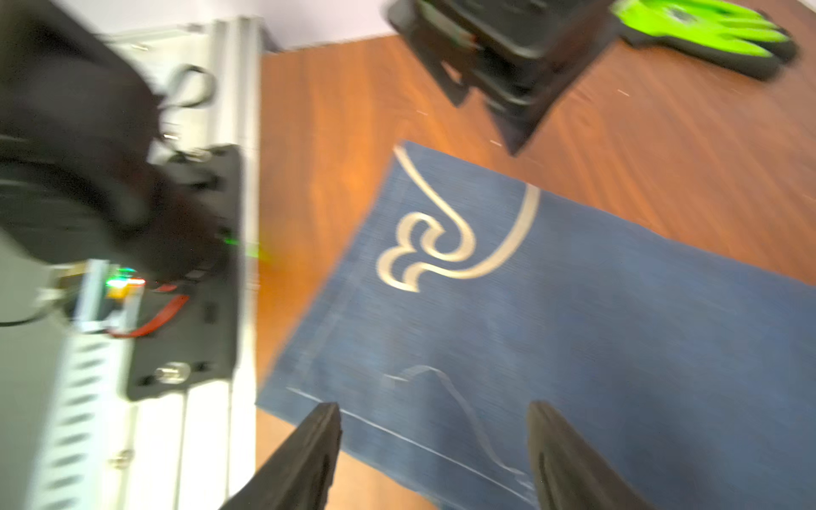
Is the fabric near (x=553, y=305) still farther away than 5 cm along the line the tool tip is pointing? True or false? true
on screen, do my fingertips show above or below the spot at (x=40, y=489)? above
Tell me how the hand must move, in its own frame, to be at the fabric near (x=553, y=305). right 0.108 m, down 0.044 m, forward 0.120 m
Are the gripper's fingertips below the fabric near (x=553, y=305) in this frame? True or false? true
